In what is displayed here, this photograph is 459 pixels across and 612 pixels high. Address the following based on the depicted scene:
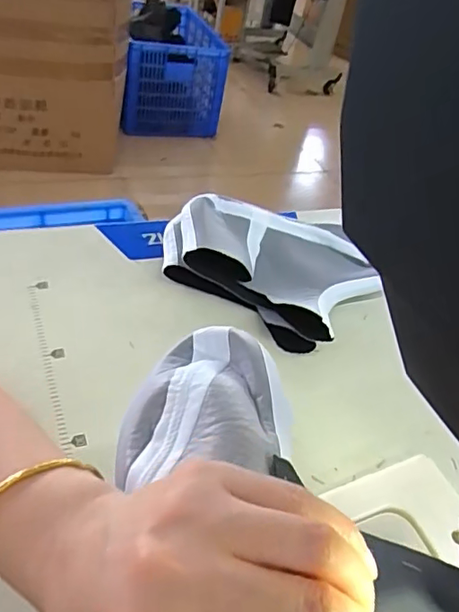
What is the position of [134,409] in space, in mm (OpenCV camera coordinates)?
(-49, 54, 285)

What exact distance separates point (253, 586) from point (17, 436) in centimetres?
17.4

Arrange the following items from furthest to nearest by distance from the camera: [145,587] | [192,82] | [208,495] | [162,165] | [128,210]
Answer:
[192,82], [162,165], [128,210], [208,495], [145,587]

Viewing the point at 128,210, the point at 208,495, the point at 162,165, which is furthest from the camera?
the point at 162,165

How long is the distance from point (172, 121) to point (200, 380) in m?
2.62

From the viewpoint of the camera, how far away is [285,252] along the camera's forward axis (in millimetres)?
647

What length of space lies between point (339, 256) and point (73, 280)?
30.4 centimetres

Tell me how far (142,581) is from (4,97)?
204.0 cm

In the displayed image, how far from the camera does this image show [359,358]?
0.58 metres

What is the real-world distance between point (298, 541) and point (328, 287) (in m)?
0.46

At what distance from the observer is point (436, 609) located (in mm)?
198

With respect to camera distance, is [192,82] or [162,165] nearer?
[162,165]

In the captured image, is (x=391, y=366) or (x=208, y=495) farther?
(x=391, y=366)

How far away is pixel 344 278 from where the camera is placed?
0.62 m

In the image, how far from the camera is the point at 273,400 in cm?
28.2

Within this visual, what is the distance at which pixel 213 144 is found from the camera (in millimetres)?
2811

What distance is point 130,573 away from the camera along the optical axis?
0.16 m

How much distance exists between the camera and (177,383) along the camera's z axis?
0.924ft

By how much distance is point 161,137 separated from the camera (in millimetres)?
2679

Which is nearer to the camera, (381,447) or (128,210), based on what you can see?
(381,447)

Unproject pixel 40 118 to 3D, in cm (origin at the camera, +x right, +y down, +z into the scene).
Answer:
(-67.5, -67.2, 201.9)

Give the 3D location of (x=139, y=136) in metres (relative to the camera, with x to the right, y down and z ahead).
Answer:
(-0.437, -0.826, 2.721)

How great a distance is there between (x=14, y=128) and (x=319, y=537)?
6.964ft
